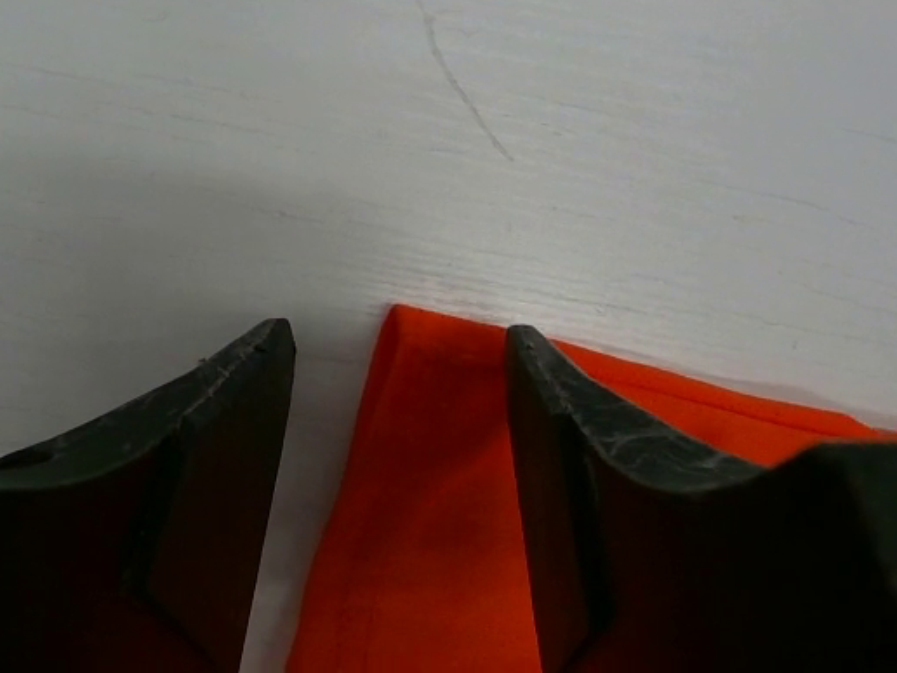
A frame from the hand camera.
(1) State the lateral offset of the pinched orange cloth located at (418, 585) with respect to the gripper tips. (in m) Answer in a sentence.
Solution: Compared with the fingertips, the pinched orange cloth sits off to the side by 0.005 metres to the right.
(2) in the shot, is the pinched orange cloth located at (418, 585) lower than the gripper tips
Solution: Yes.
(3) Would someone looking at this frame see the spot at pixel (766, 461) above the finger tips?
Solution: No.
